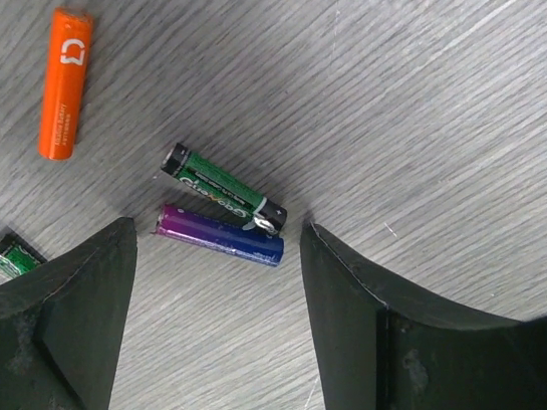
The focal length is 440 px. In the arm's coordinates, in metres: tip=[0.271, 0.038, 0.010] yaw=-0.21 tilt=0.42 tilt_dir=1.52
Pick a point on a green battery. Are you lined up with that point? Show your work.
Green battery: at (187, 167)
Spot straight below the gripper: (217, 233)
Gap right in the picture ≈ -0.009 m
Gap up in the picture ≈ 0.028 m
Picture right, in the arm's axes = (cos(yaw), sin(yaw)) = (cos(-0.21), sin(-0.21)) = (0.978, -0.208)
Picture up, in the arm's axes = (-sin(yaw), cos(yaw)) = (0.208, 0.978)
Move = gap right · picture right + gap up · picture up = -0.009 · (0.978, -0.208) + 0.028 · (0.208, 0.978) = (-0.003, 0.029) m
New position = tip + move = (0.271, 0.038) + (-0.003, 0.029) = (0.268, 0.067) m
Length of the move = √((-0.003)² + 0.029²) = 0.029 m
Lined up (within 0.02 m)? 0.029 ≥ 0.02, so no
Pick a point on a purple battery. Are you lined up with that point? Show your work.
Purple battery: at (187, 227)
Spot straight below the gripper: (217, 233)
Gap right in the picture ≈ -0.010 m
Gap up in the picture ≈ 0.005 m
Picture right, in the arm's axes = (cos(yaw), sin(yaw)) = (cos(-0.21), sin(-0.21)) = (0.978, -0.208)
Picture up, in the arm's axes = (-sin(yaw), cos(yaw)) = (0.208, 0.978)
Move = gap right · picture right + gap up · picture up = -0.010 · (0.978, -0.208) + 0.005 · (0.208, 0.978) = (-0.009, 0.007) m
New position = tip + move = (0.271, 0.038) + (-0.009, 0.007) = (0.262, 0.045) m
Length of the move = √((-0.009)² + 0.007²) = 0.011 m
Lined up (within 0.02 m)? 0.011 < 0.02, so yes
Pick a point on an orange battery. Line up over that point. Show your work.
Orange battery: at (71, 22)
Spot straight below the gripper: (217, 233)
Gap right in the picture ≈ -0.037 m
Gap up in the picture ≈ 0.069 m
Picture right, in the arm's axes = (cos(yaw), sin(yaw)) = (cos(-0.21), sin(-0.21)) = (0.978, -0.208)
Picture up, in the arm's axes = (-sin(yaw), cos(yaw)) = (0.208, 0.978)
Move = gap right · picture right + gap up · picture up = -0.037 · (0.978, -0.208) + 0.069 · (0.208, 0.978) = (-0.022, 0.075) m
New position = tip + move = (0.271, 0.038) + (-0.022, 0.075) = (0.249, 0.113) m
Length of the move = √((-0.022)² + 0.075²) = 0.078 m
Lined up before moving (within 0.02 m)? 0.078 ≥ 0.02, so no
